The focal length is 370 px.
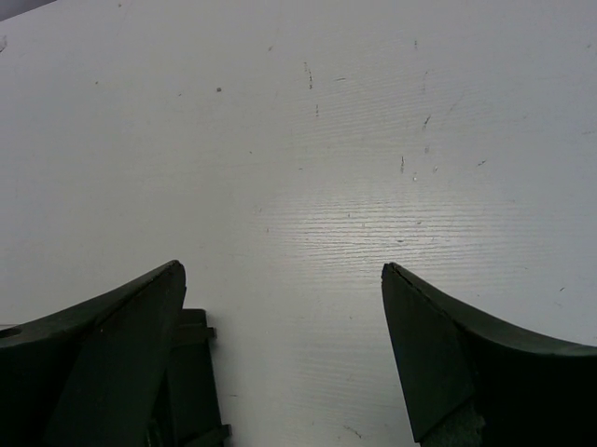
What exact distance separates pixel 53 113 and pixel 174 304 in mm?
529

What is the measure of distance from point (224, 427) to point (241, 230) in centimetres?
18.4

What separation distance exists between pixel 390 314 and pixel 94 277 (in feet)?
1.33

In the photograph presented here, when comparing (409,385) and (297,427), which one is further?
(297,427)

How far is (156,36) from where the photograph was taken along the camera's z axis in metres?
0.47

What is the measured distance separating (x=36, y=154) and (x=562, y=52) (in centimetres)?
63.2

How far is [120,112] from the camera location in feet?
1.54

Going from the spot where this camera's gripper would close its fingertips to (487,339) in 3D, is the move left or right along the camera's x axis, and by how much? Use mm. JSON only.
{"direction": "right", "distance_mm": 44}

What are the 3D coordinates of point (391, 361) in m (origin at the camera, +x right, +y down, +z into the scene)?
(0.075, 0.108, 0.296)

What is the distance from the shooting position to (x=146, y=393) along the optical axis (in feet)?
0.36

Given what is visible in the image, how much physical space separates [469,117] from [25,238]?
1.840 feet

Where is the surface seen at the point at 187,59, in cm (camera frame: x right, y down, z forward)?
(-13.7, -20.8, 44.3)

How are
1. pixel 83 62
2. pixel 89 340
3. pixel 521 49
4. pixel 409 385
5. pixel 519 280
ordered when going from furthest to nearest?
pixel 83 62
pixel 521 49
pixel 519 280
pixel 409 385
pixel 89 340

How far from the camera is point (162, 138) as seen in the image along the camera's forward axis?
1.423 ft

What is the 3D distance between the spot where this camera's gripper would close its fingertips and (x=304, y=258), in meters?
0.19

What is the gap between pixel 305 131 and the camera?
1.196 feet

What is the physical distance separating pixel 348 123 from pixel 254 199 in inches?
4.70

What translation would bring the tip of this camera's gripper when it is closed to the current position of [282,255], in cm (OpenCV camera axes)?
(-1.0, 0.9, 20.0)

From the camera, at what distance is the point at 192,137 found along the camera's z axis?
0.42 meters

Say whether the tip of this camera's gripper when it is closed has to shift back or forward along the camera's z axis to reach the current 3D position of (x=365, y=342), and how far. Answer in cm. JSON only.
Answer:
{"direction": "forward", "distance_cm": 15.7}

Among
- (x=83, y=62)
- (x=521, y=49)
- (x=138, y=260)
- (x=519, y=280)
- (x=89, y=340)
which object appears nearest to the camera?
(x=89, y=340)

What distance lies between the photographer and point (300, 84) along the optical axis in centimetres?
37.7

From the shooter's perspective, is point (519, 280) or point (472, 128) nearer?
point (519, 280)

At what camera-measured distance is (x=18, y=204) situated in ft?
1.68

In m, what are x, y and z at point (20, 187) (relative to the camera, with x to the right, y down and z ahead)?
(-0.398, -0.059, 0.517)

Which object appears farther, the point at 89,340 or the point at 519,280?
the point at 519,280

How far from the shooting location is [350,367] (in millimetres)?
307
